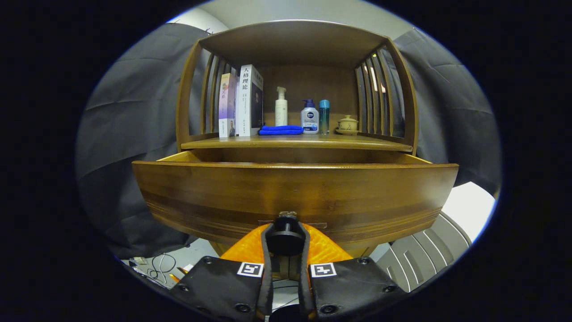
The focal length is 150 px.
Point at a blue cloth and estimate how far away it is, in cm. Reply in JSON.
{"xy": [287, 130], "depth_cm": 44.2}
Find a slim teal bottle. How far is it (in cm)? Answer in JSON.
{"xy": [324, 103], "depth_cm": 46.2}
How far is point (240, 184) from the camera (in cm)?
14.8
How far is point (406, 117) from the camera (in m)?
0.23
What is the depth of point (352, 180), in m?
0.14
